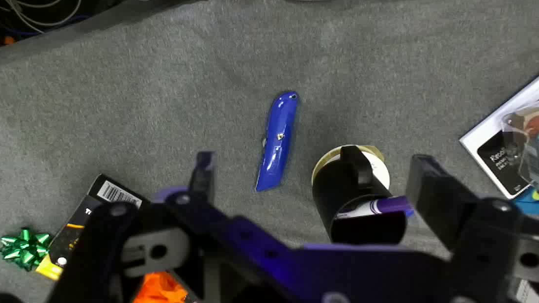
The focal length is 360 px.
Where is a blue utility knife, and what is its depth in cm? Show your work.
Location: (280, 122)
Opposite edges: (269, 189), (285, 93)
Apparent size = sqrt((285 - 269)^2 + (189 - 93)^2) = 97 px
Actual size ≈ 13.0 cm
Depth = focal length * actual size / apparent size = 360 * 13.0 / 97 = 48.2 cm
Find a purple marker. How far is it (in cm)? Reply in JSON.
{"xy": [396, 204], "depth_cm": 34.2}
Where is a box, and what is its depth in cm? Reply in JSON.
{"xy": [105, 193], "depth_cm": 44.2}
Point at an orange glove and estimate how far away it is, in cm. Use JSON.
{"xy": [160, 282], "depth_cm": 40.6}
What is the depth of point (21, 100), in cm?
43.8
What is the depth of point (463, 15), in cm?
43.3
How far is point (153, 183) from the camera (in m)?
0.48
